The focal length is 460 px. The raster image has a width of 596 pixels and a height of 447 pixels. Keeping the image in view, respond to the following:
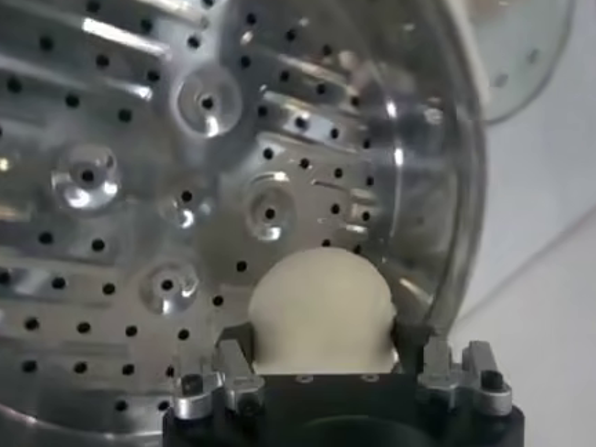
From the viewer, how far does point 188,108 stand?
0.811 feet

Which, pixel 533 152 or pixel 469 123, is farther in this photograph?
pixel 533 152

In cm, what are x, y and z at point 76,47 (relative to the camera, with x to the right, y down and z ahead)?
(-10.8, -8.6, 22.2)

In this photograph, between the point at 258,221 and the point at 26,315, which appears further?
the point at 258,221

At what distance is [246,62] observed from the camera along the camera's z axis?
261mm

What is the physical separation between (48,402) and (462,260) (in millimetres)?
246

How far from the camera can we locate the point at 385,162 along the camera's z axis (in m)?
0.289

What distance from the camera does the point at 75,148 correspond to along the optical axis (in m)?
0.228

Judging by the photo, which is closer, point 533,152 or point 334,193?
point 334,193

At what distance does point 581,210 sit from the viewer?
2.085 feet

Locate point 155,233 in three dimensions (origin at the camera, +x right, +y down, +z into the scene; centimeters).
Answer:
(-7.8, 0.6, 24.9)

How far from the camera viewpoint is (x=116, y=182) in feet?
0.781

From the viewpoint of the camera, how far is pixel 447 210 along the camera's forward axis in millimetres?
273

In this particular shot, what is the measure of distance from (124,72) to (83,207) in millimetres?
72

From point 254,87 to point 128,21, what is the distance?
2.83 inches

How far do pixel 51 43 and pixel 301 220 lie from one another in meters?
0.161

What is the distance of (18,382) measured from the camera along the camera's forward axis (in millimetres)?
232

